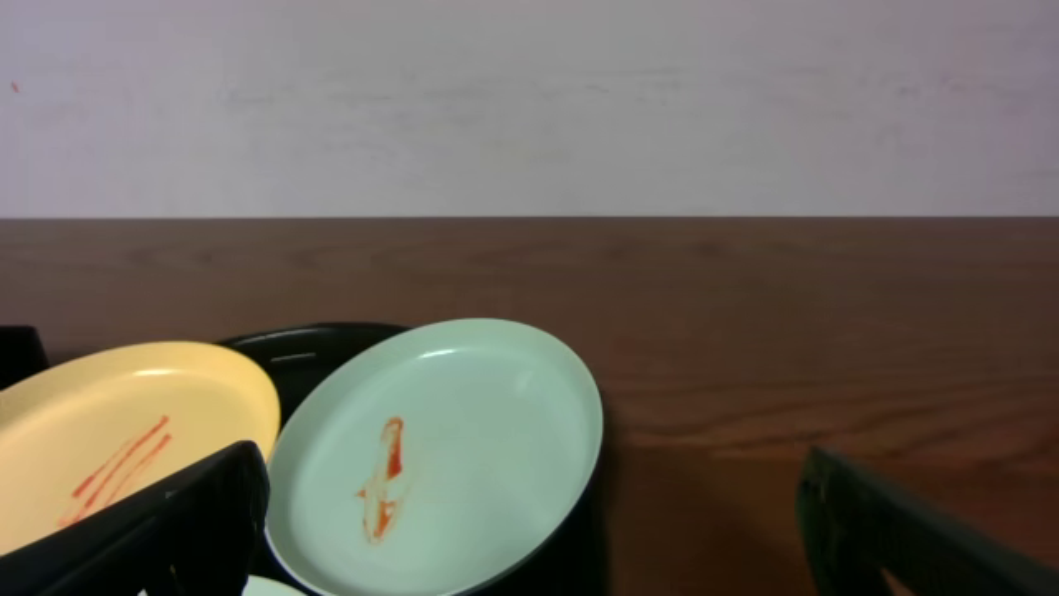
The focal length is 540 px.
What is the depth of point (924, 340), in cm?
38.4
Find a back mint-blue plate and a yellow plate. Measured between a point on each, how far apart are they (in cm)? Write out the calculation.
Back mint-blue plate: at (440, 451), depth: about 30.5 cm
Yellow plate: at (115, 439), depth: about 32.3 cm
Offset in the image plane: about 20.1 cm
Depth offset = 32.3 - 30.5 = 1.8 cm
Straight-line distance = sqrt(offset in the image plane^2 + depth offset^2) = sqrt(20.1^2 + 1.8^2) = 20.2 cm
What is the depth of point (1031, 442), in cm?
30.0
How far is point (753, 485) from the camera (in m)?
0.29
